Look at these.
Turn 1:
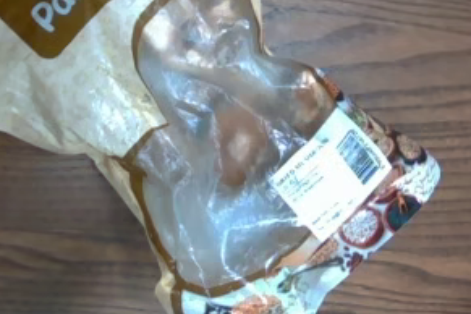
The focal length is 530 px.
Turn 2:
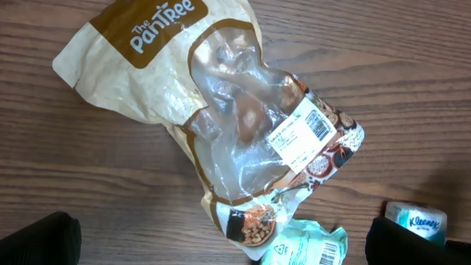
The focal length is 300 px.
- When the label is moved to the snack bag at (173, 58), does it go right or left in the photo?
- left
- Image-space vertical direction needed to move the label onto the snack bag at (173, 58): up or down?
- up
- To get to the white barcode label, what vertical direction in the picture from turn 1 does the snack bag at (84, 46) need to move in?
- down
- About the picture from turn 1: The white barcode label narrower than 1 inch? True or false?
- false
